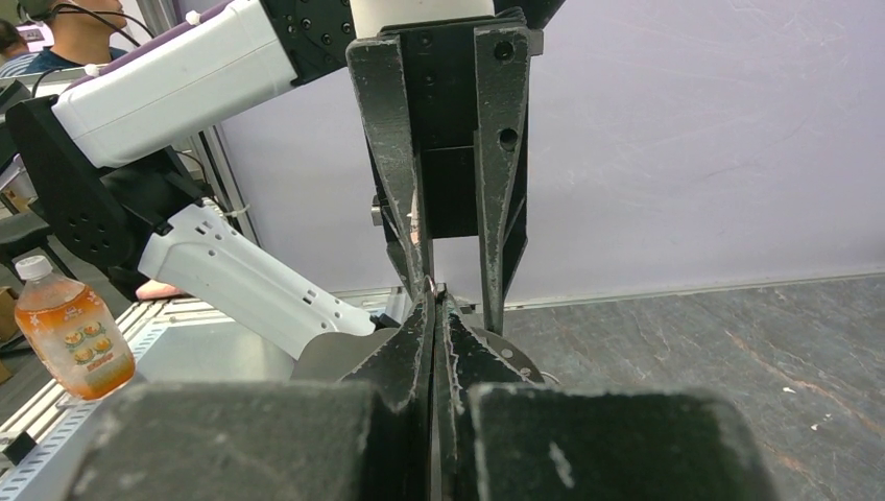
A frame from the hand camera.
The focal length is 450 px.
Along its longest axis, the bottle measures one hundred ninety-seven millimetres.
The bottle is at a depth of five hundred forty-nine millimetres.
